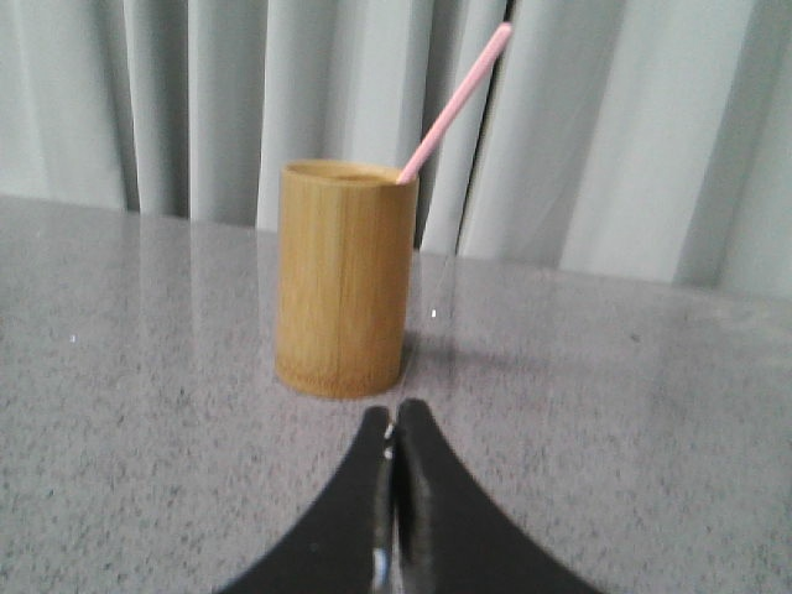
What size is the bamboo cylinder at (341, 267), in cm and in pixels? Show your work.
Real span ≈ 14.7 cm
Endpoints: (332, 396), (350, 162)
Span in pixels = sqrt((350 - 332)^2 + (396 - 162)^2) = 235 px
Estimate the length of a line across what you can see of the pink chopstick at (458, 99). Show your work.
Real span ≈ 9.6 cm
Endpoints: (404, 182), (509, 25)
Span in pixels = sqrt((509 - 404)^2 + (182 - 25)^2) = 189 px
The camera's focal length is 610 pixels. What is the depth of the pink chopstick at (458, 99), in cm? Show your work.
Distance from the camera = focal length * real span / span in pixels = 610 * 9.6 / 189 = 31.0 cm
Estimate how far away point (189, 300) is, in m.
0.485
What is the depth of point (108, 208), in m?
0.751
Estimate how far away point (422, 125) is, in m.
0.691
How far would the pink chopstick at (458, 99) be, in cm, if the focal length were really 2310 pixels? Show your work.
Distance from the camera = focal length * real span / span in pixels = 2310 * 9.6 / 189 = 117.3 cm
